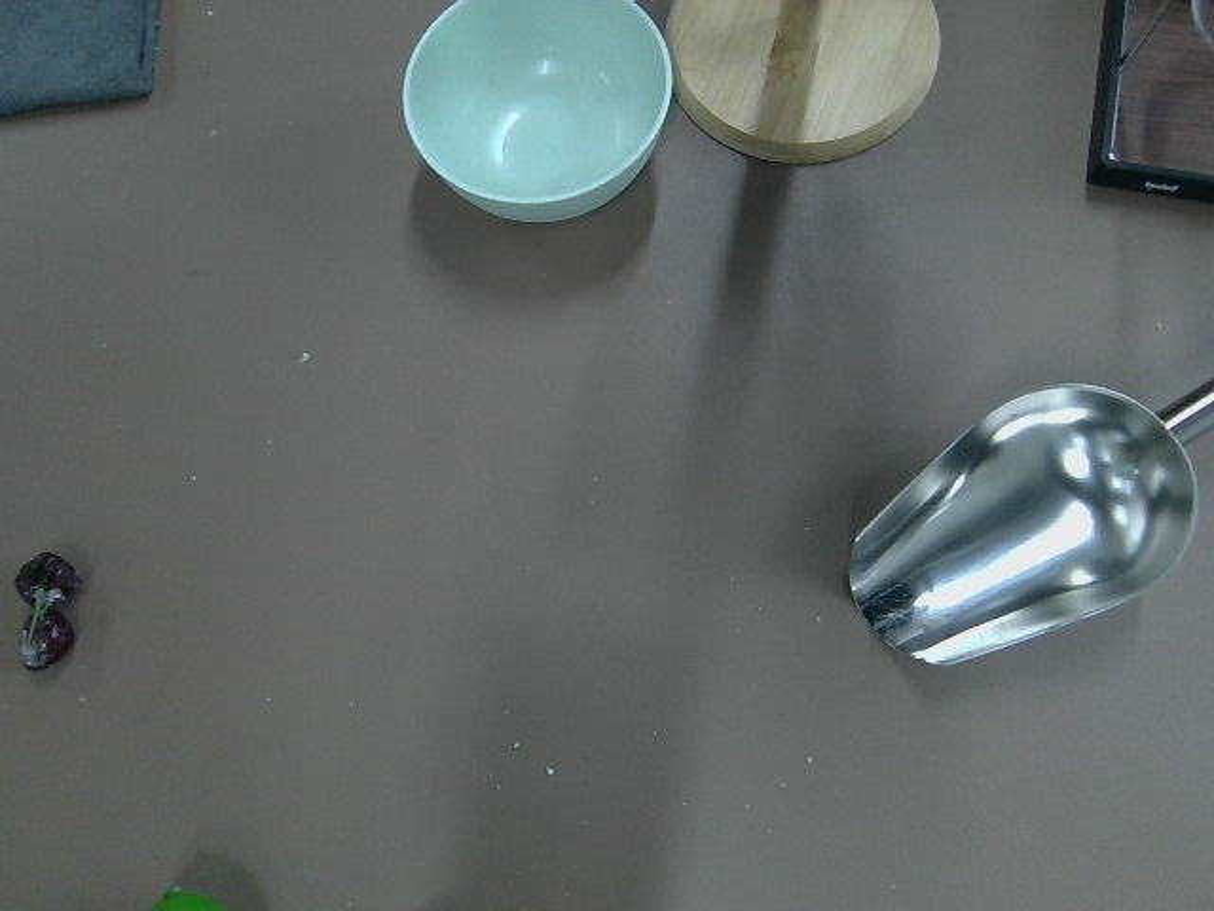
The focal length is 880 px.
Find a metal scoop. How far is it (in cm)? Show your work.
Location: (1059, 503)
Edges: (1002, 406), (1081, 617)
Size in the image = √((1081 - 1002)² + (617 - 406)²) = 225 px
Physical size ≈ 9.8 cm
Distance from the camera = focal length × physical size / size in the image = 880 × 9.8 / 225 = 38.3 cm
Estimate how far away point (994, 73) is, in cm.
48.3
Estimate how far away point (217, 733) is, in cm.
42.0
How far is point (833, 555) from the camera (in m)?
0.420
